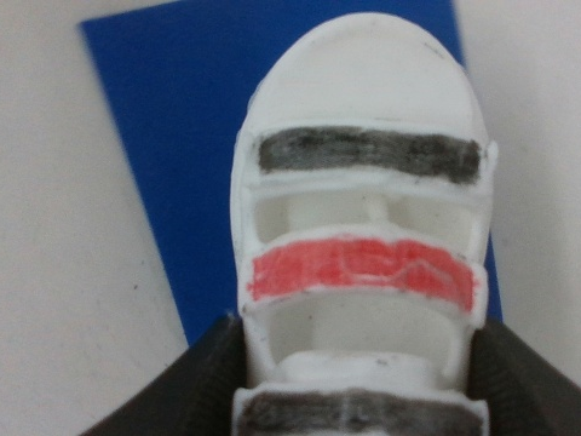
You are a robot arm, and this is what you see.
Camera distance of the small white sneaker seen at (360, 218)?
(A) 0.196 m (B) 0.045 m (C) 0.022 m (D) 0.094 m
D

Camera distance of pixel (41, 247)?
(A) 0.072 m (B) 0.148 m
B

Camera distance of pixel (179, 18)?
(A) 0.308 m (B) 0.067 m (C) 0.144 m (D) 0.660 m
C

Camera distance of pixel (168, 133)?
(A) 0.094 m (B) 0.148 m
B

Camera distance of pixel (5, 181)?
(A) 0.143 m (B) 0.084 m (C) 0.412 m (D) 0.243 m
A

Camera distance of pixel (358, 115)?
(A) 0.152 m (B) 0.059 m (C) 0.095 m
C

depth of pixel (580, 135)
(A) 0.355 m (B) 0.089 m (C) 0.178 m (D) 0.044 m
C

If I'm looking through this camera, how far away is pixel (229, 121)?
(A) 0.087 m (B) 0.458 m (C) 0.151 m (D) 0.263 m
C

